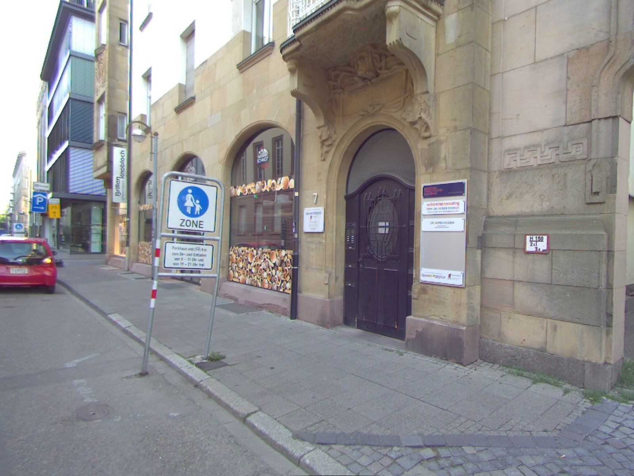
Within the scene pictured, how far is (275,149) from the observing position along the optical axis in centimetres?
1091

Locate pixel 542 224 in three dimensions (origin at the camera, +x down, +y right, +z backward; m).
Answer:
(-0.14, 2.40, -4.03)

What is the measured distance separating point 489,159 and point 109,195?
50.8ft

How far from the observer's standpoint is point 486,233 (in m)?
4.49

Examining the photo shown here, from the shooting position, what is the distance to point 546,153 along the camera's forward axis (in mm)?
4082

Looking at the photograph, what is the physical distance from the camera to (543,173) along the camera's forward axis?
4.07 metres

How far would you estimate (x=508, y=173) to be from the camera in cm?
439

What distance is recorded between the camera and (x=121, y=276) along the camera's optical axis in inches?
516

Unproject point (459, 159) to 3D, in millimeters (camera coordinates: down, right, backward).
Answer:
(-875, 1655, -4431)

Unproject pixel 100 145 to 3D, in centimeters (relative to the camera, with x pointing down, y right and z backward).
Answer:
(-375, -914, -1709)

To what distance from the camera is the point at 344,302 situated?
20.8 feet

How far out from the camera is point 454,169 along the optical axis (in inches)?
176

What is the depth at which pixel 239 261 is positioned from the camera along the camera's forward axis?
359 inches

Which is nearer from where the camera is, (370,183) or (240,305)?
(370,183)

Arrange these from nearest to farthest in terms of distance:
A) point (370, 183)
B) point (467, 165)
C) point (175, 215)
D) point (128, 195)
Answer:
point (467, 165)
point (175, 215)
point (370, 183)
point (128, 195)

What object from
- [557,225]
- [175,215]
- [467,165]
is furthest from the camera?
[175,215]

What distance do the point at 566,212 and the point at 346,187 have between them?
346 cm

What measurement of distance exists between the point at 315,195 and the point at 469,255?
9.51 feet

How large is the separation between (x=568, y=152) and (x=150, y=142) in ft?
41.9

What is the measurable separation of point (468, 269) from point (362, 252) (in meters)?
2.00

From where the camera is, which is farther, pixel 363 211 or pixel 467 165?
pixel 363 211

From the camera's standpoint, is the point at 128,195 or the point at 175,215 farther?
the point at 128,195

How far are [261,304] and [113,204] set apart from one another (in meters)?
14.6
